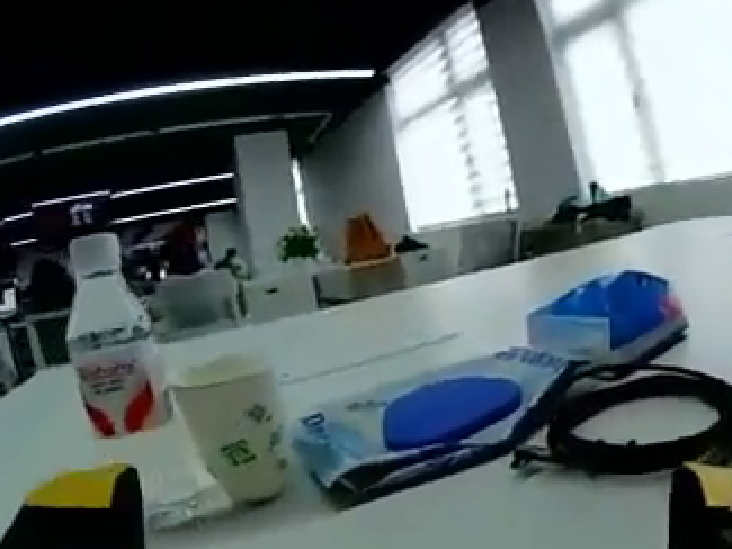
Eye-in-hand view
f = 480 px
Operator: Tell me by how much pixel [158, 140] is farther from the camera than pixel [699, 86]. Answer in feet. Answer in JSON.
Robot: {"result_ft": 10.2}
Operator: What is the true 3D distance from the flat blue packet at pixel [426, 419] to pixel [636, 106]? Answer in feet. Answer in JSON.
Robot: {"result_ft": 9.0}
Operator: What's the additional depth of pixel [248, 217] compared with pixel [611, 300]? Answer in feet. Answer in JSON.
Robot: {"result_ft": 16.3}
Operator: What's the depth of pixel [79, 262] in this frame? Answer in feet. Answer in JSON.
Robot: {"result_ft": 0.8}
